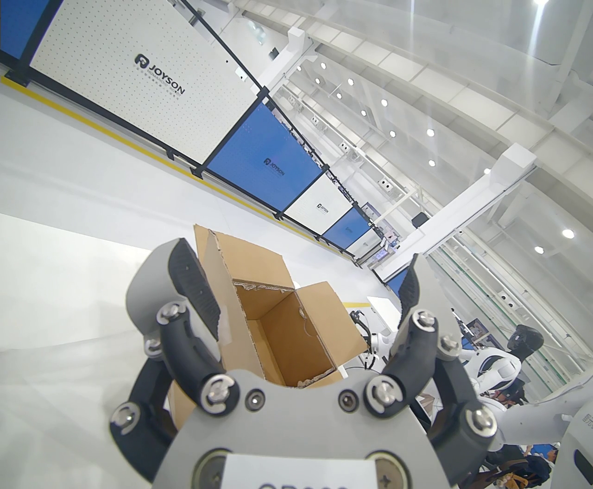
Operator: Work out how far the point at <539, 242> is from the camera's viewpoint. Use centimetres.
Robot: 506.6 cm
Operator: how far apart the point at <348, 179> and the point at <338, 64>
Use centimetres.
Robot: 327.8 cm
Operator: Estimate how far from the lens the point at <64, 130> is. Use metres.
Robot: 1.352 m
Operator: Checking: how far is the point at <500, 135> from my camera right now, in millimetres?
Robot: 4132 mm
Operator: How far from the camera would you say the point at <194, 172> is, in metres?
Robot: 2.407 m
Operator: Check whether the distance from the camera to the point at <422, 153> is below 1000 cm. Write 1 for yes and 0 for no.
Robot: 1
